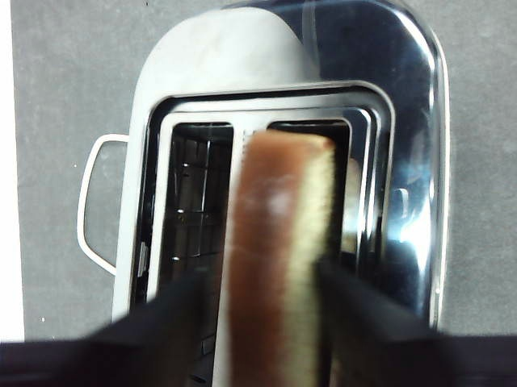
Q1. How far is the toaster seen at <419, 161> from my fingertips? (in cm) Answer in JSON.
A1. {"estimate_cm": 6.7}

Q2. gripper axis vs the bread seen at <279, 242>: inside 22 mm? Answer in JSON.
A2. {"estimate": true}

